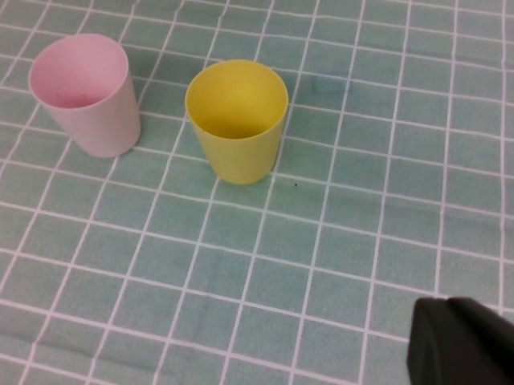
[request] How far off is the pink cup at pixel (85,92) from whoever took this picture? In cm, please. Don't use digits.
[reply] forty-four centimetres
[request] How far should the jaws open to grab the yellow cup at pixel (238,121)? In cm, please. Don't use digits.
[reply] eight centimetres
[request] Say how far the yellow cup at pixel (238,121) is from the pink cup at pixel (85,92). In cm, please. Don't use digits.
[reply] fourteen centimetres
